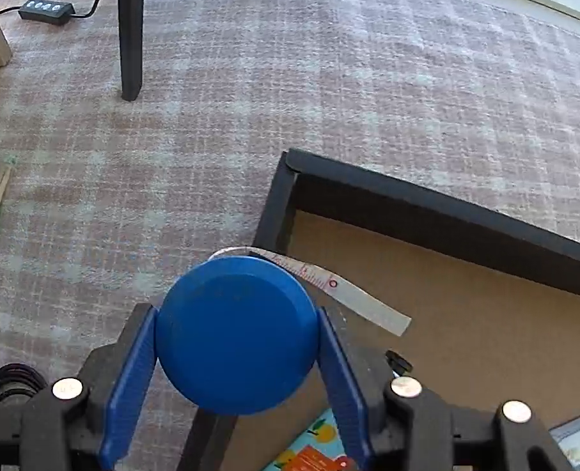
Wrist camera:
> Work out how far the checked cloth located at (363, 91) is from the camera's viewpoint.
26.8 cm.
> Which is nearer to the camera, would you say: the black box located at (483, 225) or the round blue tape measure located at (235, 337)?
The round blue tape measure.
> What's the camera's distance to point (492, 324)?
22.5 cm.
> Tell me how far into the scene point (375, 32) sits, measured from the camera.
28.6 cm.
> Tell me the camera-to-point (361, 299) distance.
22.5 cm.
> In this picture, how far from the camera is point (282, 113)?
25.8 cm.
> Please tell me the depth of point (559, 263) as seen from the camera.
20.2 cm.
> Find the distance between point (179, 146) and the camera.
24.7 cm.
